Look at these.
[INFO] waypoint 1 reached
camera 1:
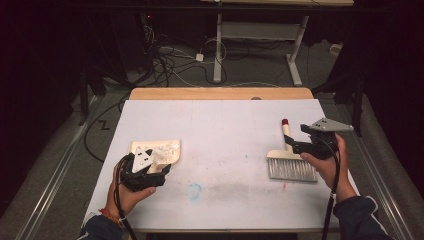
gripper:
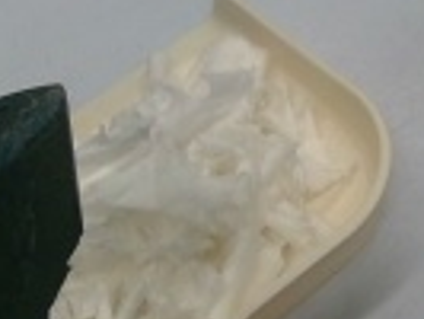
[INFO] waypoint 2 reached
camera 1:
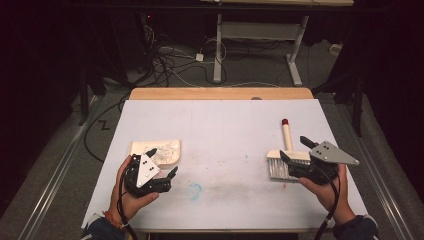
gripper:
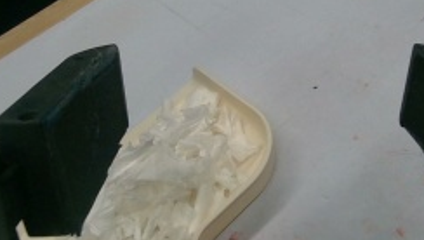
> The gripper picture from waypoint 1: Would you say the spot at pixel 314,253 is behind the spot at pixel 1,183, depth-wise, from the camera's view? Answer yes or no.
Yes.
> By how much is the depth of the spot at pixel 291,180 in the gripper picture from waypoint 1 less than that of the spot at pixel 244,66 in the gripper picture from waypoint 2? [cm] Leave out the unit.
8.4
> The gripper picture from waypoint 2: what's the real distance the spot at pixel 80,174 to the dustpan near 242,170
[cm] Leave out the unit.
13.4
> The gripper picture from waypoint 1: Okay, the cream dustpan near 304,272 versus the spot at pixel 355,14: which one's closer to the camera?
cream dustpan near 304,272
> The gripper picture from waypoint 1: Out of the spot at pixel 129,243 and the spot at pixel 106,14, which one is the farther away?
spot at pixel 106,14
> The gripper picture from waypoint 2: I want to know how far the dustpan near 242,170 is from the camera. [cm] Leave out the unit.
20.9
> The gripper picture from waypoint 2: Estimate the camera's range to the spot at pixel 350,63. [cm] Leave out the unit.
23.0
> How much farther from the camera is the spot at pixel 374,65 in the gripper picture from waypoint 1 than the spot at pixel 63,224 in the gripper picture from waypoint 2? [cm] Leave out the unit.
13.6
